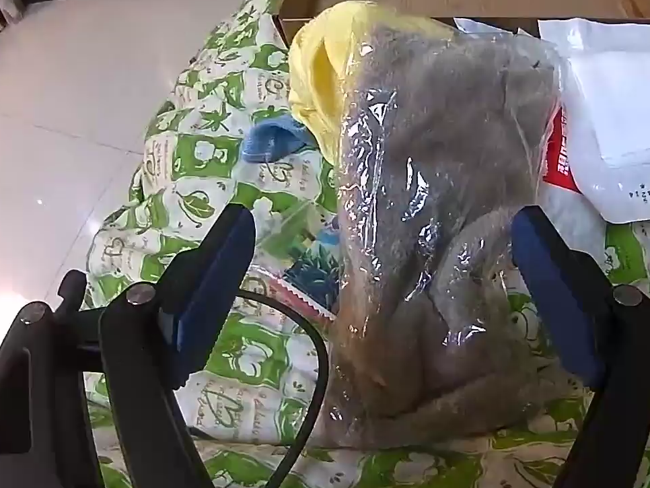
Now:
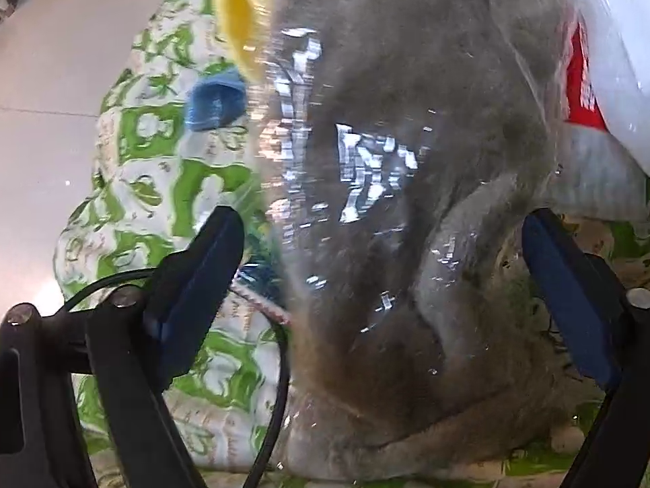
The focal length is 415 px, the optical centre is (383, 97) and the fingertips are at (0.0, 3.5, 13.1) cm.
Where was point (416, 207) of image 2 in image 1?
[441, 224]
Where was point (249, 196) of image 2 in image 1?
[294, 218]
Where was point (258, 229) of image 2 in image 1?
[302, 243]
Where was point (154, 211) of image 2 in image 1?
[202, 222]
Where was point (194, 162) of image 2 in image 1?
[248, 186]
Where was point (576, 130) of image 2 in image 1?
[553, 188]
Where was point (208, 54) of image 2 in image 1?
[258, 101]
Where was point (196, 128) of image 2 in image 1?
[250, 160]
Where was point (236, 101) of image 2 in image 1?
[287, 142]
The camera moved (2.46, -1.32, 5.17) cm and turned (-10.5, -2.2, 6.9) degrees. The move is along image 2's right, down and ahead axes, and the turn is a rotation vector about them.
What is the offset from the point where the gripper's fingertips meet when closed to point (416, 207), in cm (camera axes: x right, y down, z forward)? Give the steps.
Match in image 1: (441, 224)
Lens distortion: small
With the camera's turn undone = (441, 224) rotated by (10.5, 2.2, -6.9) degrees = (465, 137)
Shift in y = 137 − 207 = -70 px
Pixels from centre = 137 − 97 = 40 px
Depth = (focal length × move down − pixels from centre × move ahead) ÷ shift = (415 × (-1.32) − 40 × 5.17) ÷ (-70) = (-547.8 − 206.8) ÷ (-70) = -754.6 ÷ (-70) = 10.8 cm
Right of the camera = (x − centre x) × depth ÷ focal length = (416 − 383) × 10.8 ÷ 415 = 0.9 cm
Down from the camera = (y − centre y) × depth ÷ focal length = (207 − 97) × 10.8 ÷ 415 = 2.9 cm
Offset = (right, down, depth) − fingertips = (0.9, 2.9, 10.8) − (0.0, 3.5, 13.1) = (0.9, -0.6, -2.3) cm
Would closing now pinch that exact spot? maybe
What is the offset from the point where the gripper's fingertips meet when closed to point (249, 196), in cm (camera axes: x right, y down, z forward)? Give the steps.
Match in image 1: (294, 218)
Lens distortion: small
With the camera's turn undone = (294, 218) rotated by (10.5, 2.2, -6.9) degrees = (324, 147)
Shift in x = 324 − 249 = 75 px
Pixels from centre = 324 − 383 = -59 px
Depth = (focal length × move right − pixels from centre × move ahead) ÷ shift = (415 × 2.46 − (-59) × 5.17) ÷ 75 = (1020.9 − (-305.03)) ÷ 75 = 1325.93 ÷ 75 = 17.7 cm
Right of the camera ≈ -6.0 cm
Down from the camera ≈ 4.4 cm
Offset = (right, down, depth) − fingertips = (-6.0, 4.4, 17.7) − (0.0, 3.5, 13.1) = (-6.0, 0.9, 4.6) cm
Would closing now pinch that exact spot? no
